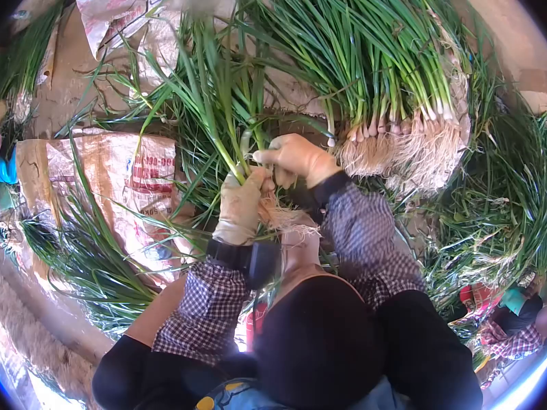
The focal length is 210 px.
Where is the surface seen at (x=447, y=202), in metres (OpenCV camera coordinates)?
(0.548, -0.008, 0.492)

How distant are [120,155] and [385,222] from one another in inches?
23.12

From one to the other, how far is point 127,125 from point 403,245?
0.863 m

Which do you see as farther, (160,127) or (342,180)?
(160,127)

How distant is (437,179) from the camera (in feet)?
1.119

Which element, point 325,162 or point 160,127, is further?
point 160,127

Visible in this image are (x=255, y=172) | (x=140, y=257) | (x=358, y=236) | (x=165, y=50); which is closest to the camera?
(x=358, y=236)

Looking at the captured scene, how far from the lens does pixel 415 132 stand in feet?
0.935

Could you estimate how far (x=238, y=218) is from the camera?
276 millimetres

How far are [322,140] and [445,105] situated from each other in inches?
10.97

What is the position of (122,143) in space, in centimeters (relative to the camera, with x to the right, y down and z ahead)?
(-37.1, -15.3, 40.5)

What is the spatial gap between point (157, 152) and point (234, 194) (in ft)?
0.757

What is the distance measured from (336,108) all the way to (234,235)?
34.3 cm

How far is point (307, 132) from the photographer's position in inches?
17.44

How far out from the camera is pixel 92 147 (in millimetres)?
411

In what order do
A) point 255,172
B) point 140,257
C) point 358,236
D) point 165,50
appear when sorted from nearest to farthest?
point 358,236
point 255,172
point 165,50
point 140,257

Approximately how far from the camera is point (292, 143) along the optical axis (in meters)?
0.322

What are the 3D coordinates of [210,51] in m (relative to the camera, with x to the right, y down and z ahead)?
(-0.121, -0.296, 0.312)

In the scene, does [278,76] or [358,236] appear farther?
[278,76]

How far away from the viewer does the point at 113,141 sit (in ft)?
1.335

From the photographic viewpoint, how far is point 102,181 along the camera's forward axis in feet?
1.425

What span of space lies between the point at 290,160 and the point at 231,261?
0.172 metres

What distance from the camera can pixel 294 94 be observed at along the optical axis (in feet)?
1.367
